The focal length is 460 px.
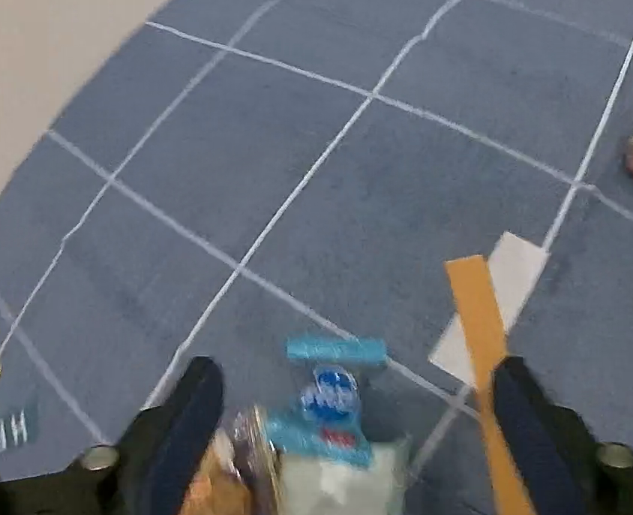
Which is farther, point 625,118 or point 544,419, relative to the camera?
point 625,118

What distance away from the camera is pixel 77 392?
231 mm

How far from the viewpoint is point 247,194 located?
249 millimetres

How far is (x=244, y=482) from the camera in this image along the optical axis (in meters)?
0.166

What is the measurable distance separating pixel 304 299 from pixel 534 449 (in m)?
0.148

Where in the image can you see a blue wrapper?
(324, 410)

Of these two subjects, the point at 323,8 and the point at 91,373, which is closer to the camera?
the point at 91,373

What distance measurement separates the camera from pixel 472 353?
188mm

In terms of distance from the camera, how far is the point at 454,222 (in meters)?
0.212

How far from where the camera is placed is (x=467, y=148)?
0.225 metres

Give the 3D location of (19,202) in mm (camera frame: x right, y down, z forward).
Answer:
(-230, -40, 302)

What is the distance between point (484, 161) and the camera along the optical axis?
22.0 centimetres

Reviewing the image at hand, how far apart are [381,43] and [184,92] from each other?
136mm

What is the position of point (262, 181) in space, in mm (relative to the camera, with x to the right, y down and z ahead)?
(-30, -41, 249)

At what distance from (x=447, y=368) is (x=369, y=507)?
0.067 m

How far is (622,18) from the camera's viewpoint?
0.234 meters

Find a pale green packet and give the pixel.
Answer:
(335,507)

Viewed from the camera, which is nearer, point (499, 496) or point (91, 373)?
point (499, 496)

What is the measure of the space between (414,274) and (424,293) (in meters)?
0.010
